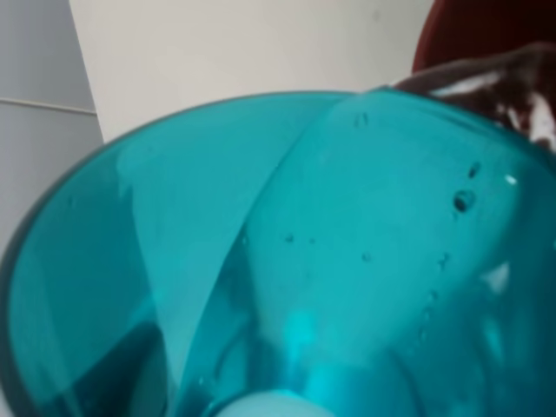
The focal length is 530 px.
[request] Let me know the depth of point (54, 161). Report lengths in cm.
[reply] 52
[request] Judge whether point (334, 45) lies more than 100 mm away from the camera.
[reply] yes
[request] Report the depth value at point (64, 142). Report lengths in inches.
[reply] 21
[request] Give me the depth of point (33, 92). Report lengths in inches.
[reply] 21
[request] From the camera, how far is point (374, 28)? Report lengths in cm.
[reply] 24
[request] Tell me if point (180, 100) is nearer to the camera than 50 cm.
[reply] yes
